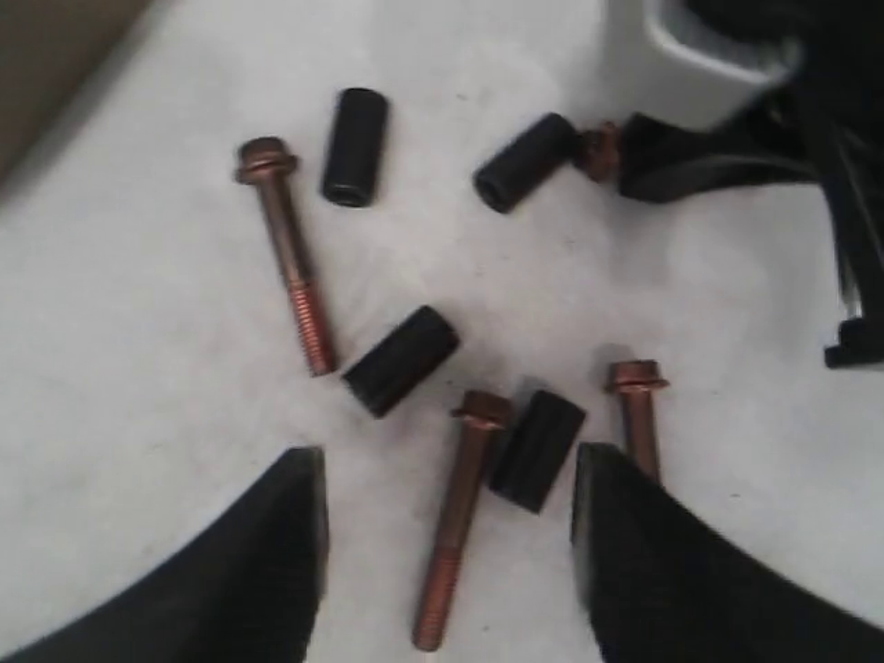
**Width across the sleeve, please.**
2 cm

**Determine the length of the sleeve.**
3 cm

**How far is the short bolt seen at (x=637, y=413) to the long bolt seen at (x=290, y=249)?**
12 cm

